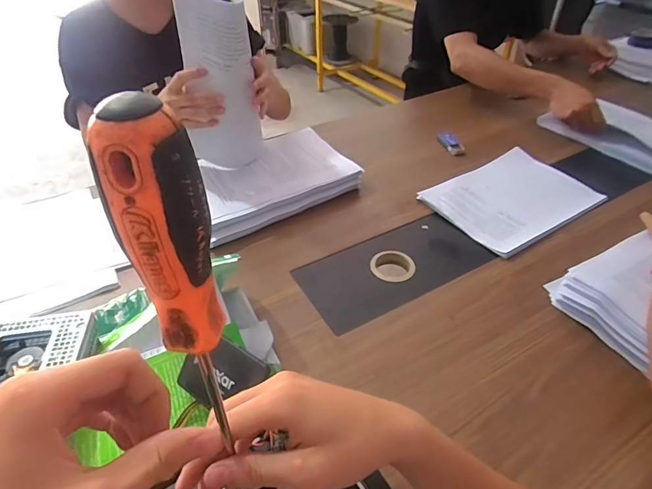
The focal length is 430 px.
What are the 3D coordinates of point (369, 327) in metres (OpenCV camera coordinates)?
(0.060, 0.115, 0.588)

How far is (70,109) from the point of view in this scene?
0.921 m

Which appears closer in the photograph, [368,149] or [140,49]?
[140,49]

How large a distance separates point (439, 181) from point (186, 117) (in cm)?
50.8

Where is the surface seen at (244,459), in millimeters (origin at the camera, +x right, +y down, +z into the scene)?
(-49, 130, 257)

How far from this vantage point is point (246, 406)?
0.836ft

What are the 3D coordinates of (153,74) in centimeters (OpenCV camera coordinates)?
(-39.7, -39.2, 97.8)

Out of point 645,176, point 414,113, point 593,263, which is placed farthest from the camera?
point 414,113

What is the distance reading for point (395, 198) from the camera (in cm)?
86.5

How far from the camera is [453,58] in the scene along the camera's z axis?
1216 millimetres

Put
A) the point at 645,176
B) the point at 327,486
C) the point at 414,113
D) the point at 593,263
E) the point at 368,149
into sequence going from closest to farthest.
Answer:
the point at 327,486 → the point at 593,263 → the point at 645,176 → the point at 368,149 → the point at 414,113

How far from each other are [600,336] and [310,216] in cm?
49.8

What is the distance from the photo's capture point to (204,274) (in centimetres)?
17.1

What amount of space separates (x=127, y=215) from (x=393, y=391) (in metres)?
0.462

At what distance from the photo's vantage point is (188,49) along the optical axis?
691 millimetres

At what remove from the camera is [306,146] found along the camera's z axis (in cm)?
89.8

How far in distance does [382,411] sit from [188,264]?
18.1cm

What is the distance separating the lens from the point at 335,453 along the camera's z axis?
25.3 centimetres

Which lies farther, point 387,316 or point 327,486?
point 387,316

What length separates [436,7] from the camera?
1.408m

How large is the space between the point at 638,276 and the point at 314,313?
1.471 feet

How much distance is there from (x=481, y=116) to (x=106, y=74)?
0.946 m

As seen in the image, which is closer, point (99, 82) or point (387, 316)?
point (387, 316)
